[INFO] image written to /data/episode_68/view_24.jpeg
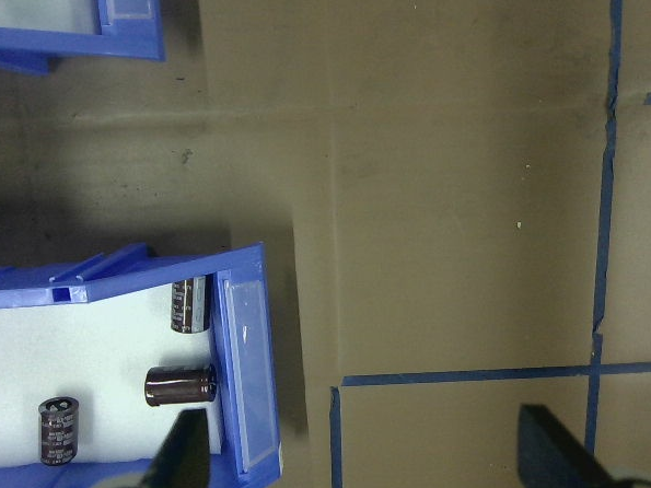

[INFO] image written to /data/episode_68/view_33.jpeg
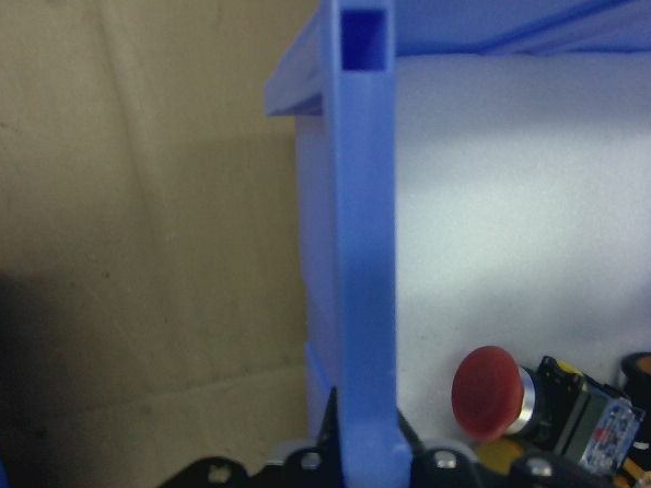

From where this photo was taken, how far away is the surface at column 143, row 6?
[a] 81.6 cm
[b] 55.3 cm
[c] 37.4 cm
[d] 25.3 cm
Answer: d
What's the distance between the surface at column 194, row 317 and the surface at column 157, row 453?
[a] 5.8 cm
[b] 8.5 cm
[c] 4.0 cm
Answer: b
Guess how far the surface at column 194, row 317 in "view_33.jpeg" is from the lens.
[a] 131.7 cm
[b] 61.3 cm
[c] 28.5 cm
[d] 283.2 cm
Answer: c
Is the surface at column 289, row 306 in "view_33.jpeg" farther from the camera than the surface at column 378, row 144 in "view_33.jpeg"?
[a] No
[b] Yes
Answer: b
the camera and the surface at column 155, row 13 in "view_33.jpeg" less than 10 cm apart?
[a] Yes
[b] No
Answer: b
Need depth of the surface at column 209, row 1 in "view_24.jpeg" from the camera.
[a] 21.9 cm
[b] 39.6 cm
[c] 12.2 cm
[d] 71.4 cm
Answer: b
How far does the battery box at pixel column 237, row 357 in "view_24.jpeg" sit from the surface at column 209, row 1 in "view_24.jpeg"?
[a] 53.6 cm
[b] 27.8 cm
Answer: b
